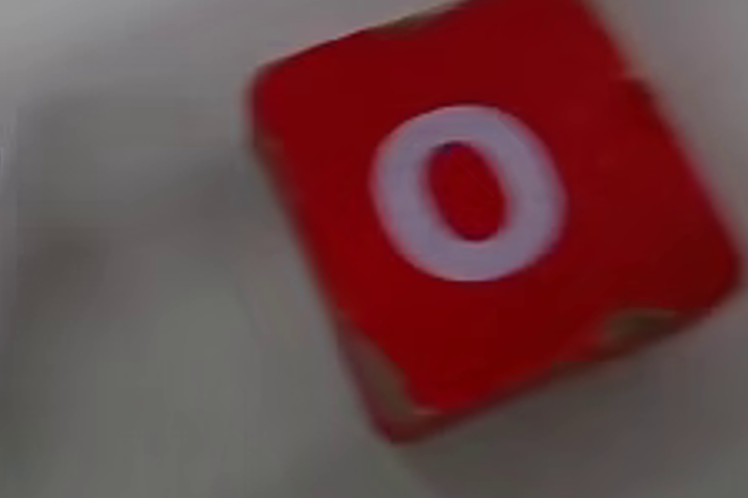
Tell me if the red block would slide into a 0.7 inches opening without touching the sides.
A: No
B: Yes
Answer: A
